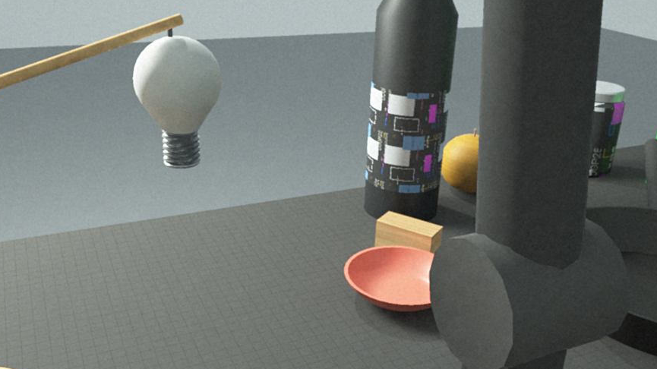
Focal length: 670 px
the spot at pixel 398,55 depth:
0.70 meters
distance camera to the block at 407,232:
0.67 meters
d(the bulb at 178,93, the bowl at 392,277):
0.31 meters
